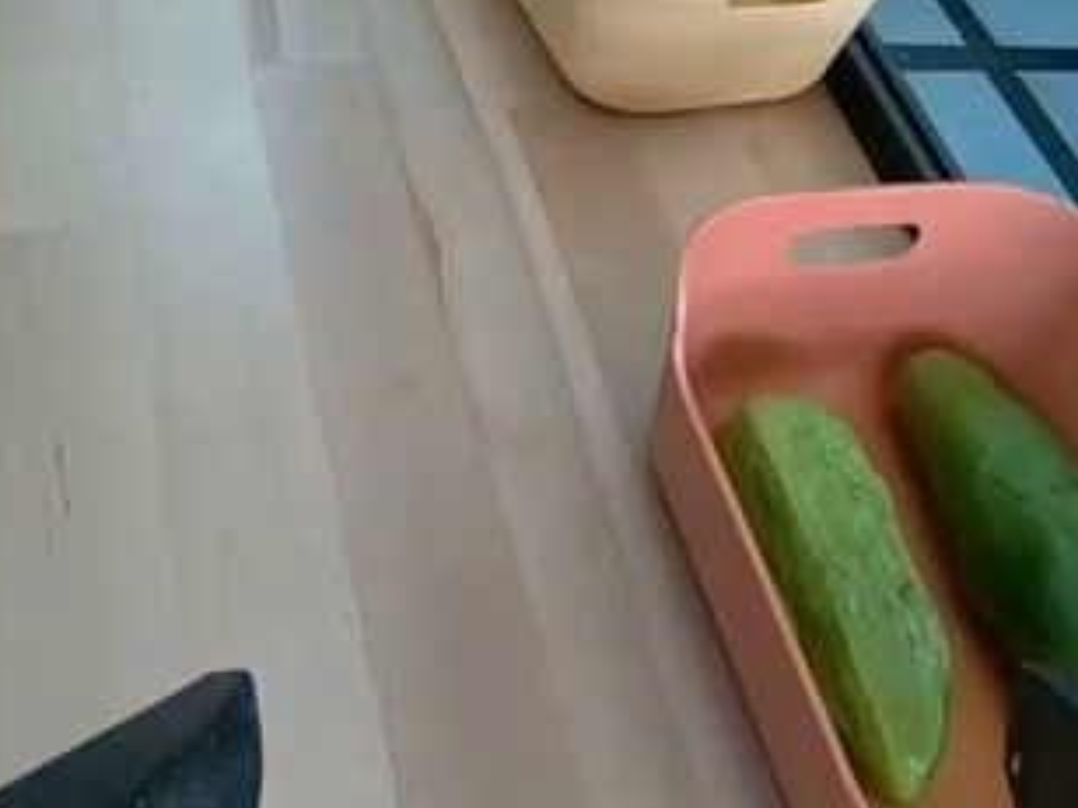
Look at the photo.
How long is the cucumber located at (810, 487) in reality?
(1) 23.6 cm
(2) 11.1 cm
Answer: (2)
